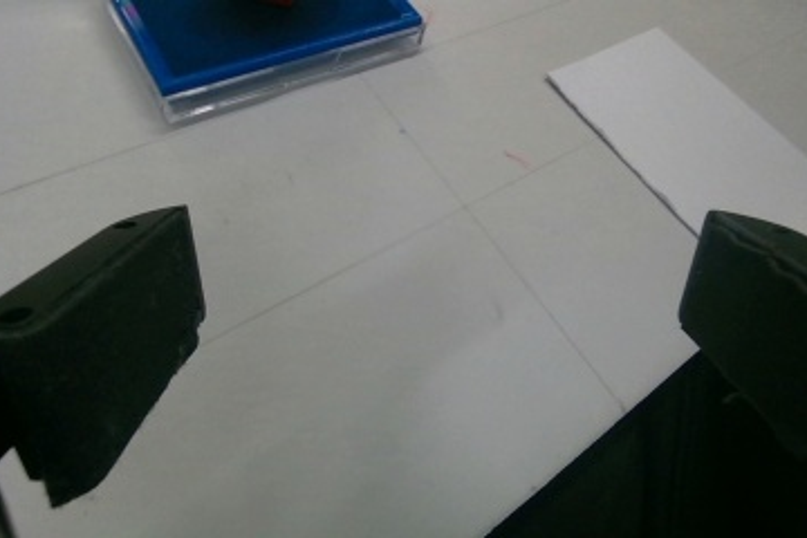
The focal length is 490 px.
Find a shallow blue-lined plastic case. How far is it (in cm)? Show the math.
Pixel: (227, 52)
Edges: (137, 60), (395, 60)
Size in pixels = 395 - 137 = 258 px
Actual size ≈ 12.1 cm
Depth = focal length × actual size / size in pixels = 490 × 12.1 / 258 = 23.0 cm
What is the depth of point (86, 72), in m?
0.217
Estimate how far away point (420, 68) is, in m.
0.254
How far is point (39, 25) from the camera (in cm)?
22.4
